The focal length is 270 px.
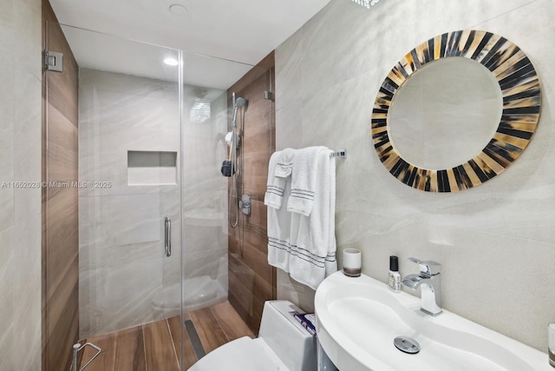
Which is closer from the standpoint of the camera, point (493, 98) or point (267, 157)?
point (493, 98)

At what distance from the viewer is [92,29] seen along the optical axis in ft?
5.82

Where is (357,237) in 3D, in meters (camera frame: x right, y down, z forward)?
(0.40, 0.26, 1.34)

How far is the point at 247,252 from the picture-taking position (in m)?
2.13

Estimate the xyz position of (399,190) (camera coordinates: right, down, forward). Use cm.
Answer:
(52, 2, 114)

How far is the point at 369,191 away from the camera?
1.28 metres

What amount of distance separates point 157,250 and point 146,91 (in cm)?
113

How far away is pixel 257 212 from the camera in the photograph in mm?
2100

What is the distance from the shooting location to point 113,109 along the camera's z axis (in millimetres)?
1754

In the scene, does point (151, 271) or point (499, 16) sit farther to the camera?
point (151, 271)

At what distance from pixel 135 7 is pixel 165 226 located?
54.5 inches

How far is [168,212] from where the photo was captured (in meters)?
1.93

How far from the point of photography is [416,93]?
3.52ft

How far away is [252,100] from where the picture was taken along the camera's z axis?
6.81 ft

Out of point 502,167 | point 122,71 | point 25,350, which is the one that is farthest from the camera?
point 122,71

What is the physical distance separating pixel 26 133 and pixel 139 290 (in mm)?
1228

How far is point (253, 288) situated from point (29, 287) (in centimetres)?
136

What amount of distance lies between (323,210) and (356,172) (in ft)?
0.87

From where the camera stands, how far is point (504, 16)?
0.83 meters

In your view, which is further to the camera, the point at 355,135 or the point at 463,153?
the point at 355,135

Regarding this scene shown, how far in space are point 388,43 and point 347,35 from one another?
0.99 feet

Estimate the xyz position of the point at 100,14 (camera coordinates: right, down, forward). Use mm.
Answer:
(-1065, -1026, 1604)

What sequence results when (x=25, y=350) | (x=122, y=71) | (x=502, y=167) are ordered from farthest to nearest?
1. (x=122, y=71)
2. (x=25, y=350)
3. (x=502, y=167)
